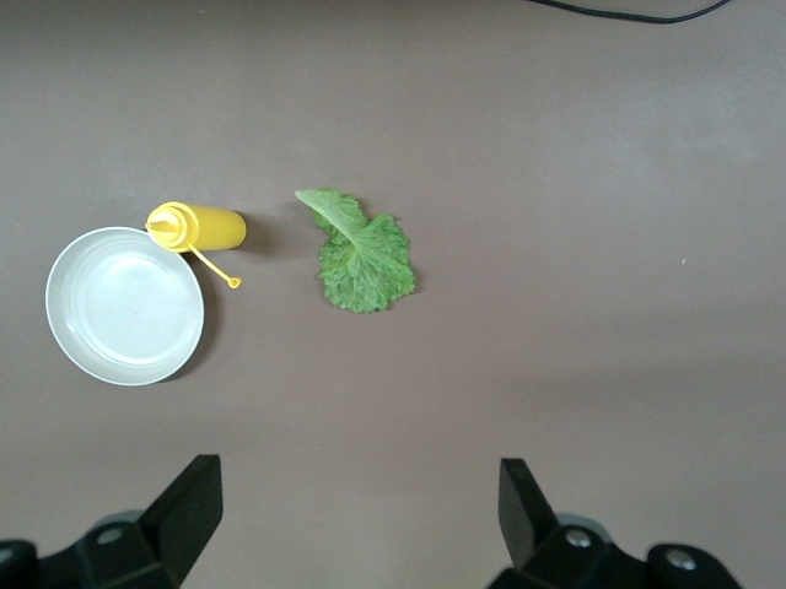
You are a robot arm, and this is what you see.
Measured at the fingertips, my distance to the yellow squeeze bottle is 355 millimetres.
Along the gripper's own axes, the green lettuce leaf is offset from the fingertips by 23 millimetres to the left, 62 millimetres up and 410 millimetres forward.
